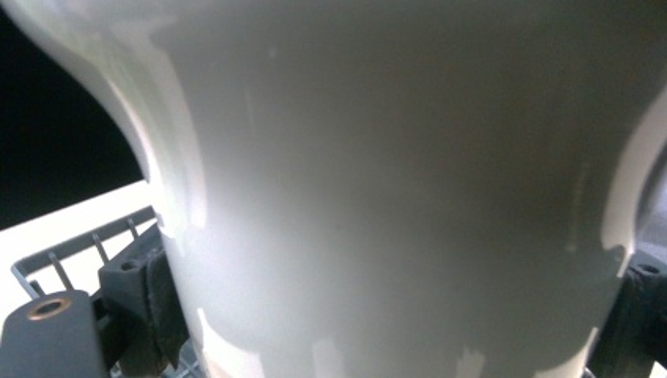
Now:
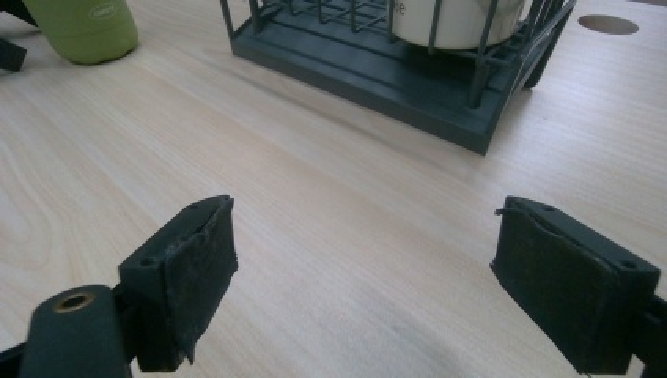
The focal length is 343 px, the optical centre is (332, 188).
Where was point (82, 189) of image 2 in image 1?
out of view
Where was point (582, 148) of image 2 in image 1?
out of view
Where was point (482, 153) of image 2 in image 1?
out of view
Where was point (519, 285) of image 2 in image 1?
on the gripper
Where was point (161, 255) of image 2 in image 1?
on the gripper
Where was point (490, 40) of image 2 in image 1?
out of view
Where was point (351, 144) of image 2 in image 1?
out of view
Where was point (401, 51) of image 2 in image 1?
out of view
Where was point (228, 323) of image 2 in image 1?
out of view
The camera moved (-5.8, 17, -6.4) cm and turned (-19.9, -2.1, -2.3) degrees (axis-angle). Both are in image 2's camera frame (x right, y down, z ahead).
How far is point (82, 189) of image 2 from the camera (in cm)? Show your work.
In image 1: out of view, so can't triangulate
Depth: about 19.1 cm
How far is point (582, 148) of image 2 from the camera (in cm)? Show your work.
In image 1: out of view, so can't triangulate
Depth: about 20.2 cm
